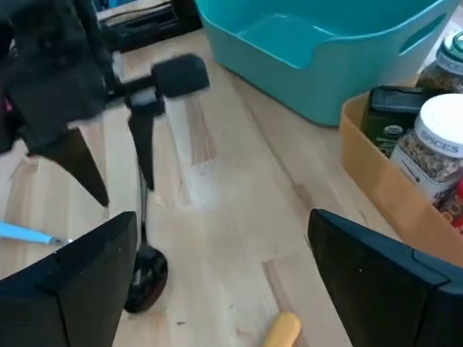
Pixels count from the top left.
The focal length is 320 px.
Cutting the print down the middle and keeping only the right piece, would you still have most of the white lid? -> Yes.
Suppose a hand presses on the camera-view right side of the white lid and shoves it sideways; will the white lid go toward the gripper or away from the gripper? -> Toward the gripper.
